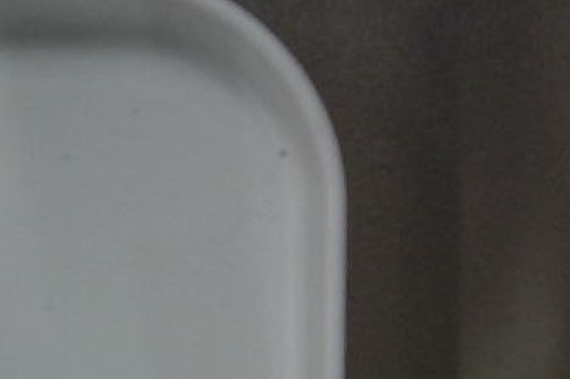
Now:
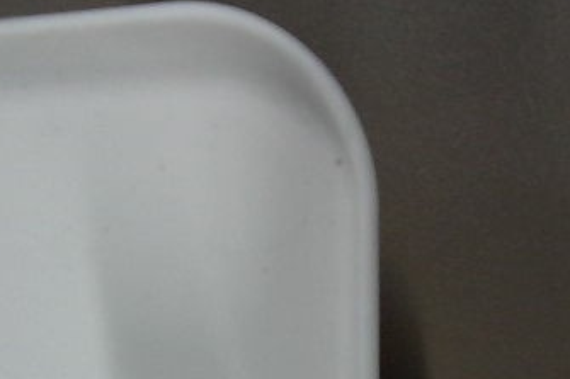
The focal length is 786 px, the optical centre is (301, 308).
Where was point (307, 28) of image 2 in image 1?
out of view
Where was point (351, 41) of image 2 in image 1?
out of view
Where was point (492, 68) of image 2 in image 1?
out of view
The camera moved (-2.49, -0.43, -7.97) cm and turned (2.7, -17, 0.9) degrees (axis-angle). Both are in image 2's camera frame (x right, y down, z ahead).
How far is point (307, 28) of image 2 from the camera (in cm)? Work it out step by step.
In image 1: out of view, so can't triangulate
Estimated depth ≈ 21.2 cm
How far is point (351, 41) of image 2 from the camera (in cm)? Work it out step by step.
In image 1: out of view, so can't triangulate
Estimated depth ≈ 21.0 cm
